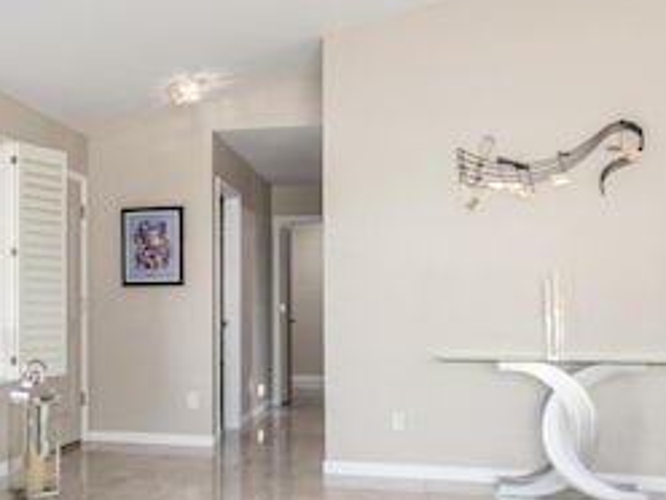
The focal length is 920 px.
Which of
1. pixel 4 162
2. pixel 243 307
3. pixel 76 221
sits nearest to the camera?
pixel 4 162

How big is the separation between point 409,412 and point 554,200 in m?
1.50

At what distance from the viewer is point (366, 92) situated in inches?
227

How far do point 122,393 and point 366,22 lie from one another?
312cm

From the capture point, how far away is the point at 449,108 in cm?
570

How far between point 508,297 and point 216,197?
2236mm

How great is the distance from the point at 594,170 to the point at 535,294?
780 millimetres

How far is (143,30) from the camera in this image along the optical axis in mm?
4908

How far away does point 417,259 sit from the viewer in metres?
5.69

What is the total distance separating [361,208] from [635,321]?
164cm

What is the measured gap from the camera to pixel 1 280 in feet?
16.2

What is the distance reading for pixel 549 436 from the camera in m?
5.19

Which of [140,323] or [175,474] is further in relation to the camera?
[140,323]

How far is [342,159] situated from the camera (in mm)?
5765

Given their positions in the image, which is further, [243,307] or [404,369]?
[243,307]

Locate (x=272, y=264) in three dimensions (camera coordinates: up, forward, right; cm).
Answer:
(-15, 950, -65)

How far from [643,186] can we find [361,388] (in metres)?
1.96

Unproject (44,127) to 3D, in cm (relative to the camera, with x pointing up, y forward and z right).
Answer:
(82, 593, -193)

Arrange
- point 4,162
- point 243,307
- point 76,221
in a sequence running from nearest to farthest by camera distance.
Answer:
point 4,162, point 76,221, point 243,307

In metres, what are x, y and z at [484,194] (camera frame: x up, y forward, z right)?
(0.33, 5.66, 0.86)

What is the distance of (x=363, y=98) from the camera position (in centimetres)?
576

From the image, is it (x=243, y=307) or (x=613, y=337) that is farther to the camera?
(x=243, y=307)

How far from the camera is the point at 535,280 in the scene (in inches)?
221
